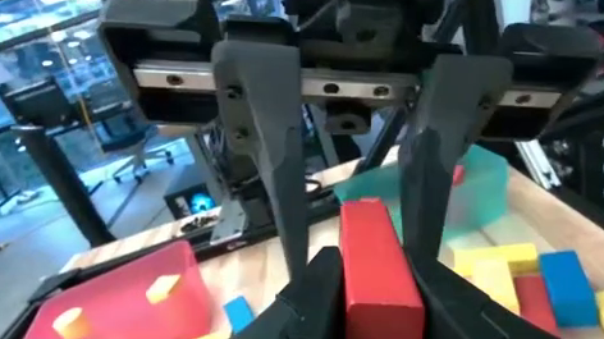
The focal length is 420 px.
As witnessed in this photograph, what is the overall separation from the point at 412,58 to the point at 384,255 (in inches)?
3.87

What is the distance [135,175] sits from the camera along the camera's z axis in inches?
158.36

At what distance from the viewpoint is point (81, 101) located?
12.746 ft

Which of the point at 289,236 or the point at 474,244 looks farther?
the point at 474,244

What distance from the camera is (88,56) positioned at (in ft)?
12.88

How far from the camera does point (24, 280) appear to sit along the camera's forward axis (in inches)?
113.29

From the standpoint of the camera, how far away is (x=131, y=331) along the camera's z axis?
0.43 meters

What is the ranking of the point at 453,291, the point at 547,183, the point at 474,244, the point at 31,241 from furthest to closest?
the point at 31,241 → the point at 547,183 → the point at 474,244 → the point at 453,291

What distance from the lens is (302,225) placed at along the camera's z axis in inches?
5.13

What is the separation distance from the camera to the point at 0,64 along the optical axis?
3913 millimetres

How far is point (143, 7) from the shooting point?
15.0cm

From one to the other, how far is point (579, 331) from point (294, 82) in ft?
1.01

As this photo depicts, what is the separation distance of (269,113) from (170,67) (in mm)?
50

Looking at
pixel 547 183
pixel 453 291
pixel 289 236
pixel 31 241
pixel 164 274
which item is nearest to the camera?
pixel 453 291

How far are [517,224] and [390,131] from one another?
200 mm

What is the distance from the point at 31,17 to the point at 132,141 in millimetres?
1357

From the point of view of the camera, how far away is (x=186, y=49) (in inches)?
6.52

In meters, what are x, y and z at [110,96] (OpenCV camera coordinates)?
(-1.738, -0.661, 3.962)

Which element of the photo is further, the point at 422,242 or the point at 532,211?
the point at 532,211

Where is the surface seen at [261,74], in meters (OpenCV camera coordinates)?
(-0.013, -0.032, 0.145)

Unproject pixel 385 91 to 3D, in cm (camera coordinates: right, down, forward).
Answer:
(3.5, -3.2, 17.2)

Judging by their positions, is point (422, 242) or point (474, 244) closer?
point (422, 242)
